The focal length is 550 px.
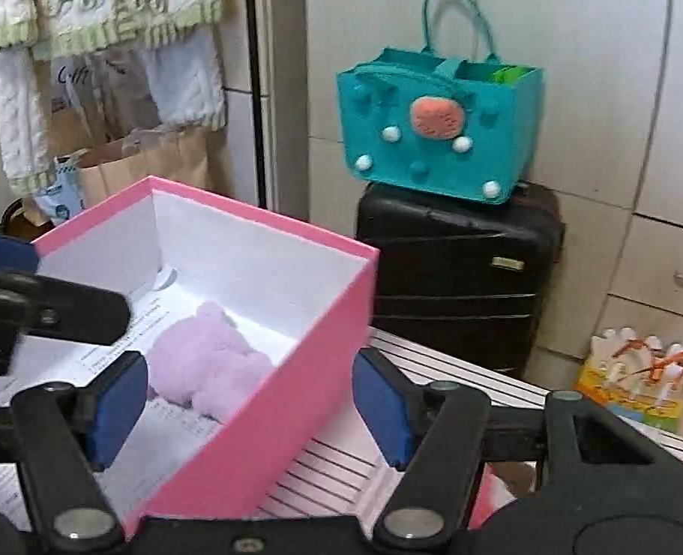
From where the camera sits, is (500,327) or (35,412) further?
(500,327)

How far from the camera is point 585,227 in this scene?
104.1 centimetres

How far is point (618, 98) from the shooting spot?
34.74 inches

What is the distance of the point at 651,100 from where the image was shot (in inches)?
33.65

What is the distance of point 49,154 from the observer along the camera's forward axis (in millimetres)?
1095

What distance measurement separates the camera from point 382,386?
0.117 meters

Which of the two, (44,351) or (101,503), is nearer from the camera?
(101,503)

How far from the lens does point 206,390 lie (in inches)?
14.49

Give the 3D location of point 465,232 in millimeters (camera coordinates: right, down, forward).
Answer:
(207, -71, 908)

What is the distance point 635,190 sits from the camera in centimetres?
95.5

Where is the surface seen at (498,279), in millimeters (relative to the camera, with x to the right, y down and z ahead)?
(269, 6, 928)

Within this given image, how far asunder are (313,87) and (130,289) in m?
0.809

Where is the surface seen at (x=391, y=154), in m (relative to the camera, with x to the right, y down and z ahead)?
(0.088, -0.206, 0.932)

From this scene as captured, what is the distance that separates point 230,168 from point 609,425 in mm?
1518

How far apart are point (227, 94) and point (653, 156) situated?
1.040 metres

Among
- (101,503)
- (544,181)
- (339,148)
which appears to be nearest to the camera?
(101,503)

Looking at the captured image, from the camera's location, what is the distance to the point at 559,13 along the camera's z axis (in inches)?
33.45

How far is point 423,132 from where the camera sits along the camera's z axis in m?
0.847

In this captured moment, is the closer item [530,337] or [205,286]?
[205,286]

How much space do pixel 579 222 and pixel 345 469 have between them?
0.858 meters

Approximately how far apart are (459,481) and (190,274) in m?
0.429

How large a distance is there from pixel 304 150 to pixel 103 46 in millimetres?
587

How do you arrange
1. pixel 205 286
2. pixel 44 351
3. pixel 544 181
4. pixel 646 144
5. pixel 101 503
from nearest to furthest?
pixel 101 503 → pixel 44 351 → pixel 205 286 → pixel 646 144 → pixel 544 181
